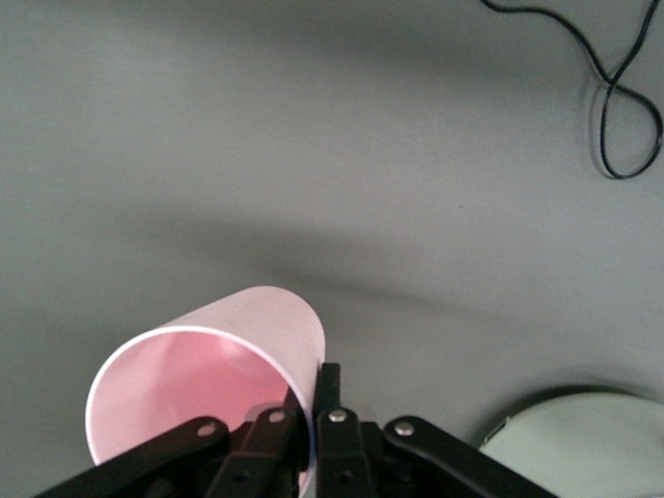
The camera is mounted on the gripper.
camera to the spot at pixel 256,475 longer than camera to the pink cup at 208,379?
no
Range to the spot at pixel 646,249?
33.7 centimetres
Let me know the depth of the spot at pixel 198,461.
10.5 centimetres
